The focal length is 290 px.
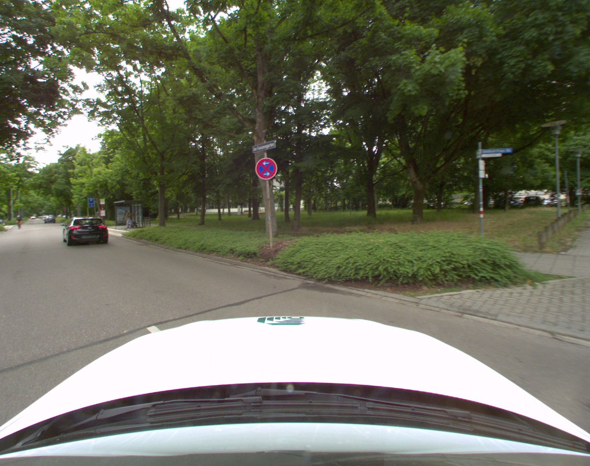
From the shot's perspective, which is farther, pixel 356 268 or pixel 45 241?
pixel 45 241

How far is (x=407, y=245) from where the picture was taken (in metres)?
6.01

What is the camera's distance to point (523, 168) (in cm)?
2496

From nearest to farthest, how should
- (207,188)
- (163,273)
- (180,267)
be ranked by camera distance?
(163,273) < (180,267) < (207,188)

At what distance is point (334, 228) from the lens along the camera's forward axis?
15791 millimetres

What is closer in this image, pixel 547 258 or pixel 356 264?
pixel 356 264

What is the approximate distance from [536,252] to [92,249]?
16.2 meters

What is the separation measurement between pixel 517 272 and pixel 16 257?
1593cm

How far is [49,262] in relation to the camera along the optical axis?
366 inches

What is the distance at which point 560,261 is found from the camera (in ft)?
23.3

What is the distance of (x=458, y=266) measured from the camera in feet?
18.0

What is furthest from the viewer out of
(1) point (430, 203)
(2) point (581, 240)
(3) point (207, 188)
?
(1) point (430, 203)

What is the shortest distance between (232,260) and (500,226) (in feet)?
39.7

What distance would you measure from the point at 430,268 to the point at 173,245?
33.5ft

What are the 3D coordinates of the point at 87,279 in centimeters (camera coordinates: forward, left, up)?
(661, 492, -109)

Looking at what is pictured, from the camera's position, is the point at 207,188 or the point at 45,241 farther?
the point at 207,188

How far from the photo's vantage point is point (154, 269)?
7807 mm

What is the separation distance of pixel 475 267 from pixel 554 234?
7124 millimetres

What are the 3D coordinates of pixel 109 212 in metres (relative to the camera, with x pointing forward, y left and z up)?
(51.94, 35.12, 3.77)

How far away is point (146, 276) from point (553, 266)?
9181mm

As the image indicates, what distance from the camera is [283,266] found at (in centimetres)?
724

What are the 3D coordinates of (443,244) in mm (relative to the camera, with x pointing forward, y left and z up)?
(5916, -2900, -211)

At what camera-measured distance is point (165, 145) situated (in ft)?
52.2
